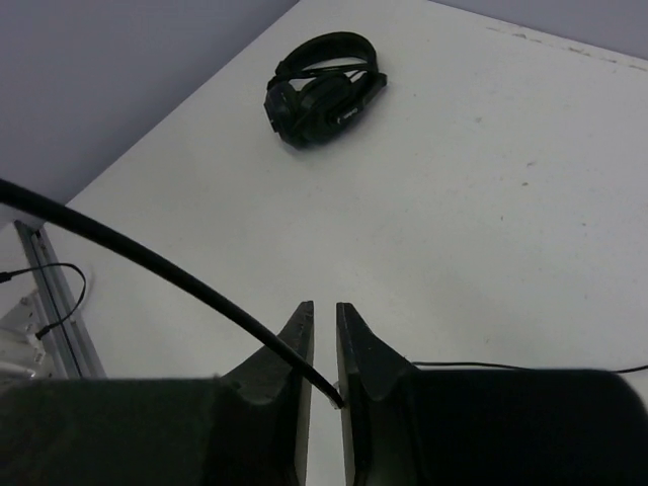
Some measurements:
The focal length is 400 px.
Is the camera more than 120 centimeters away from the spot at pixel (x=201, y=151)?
No.
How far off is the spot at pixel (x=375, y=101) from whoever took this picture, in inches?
About 21.7 inches.
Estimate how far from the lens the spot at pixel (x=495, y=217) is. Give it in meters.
About 0.413 meters.
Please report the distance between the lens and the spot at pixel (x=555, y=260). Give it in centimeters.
About 37.3 centimeters.
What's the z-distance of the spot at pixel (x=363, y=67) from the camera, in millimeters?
About 535 millimeters.
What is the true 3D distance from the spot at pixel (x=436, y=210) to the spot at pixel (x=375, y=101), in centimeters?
About 20.3 centimeters.
